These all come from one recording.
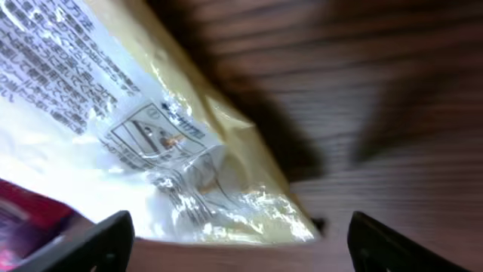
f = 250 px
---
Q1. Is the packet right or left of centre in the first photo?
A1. left

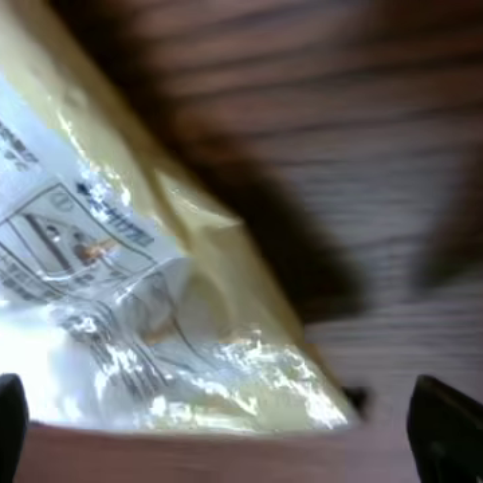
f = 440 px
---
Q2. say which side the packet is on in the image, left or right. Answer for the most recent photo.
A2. left

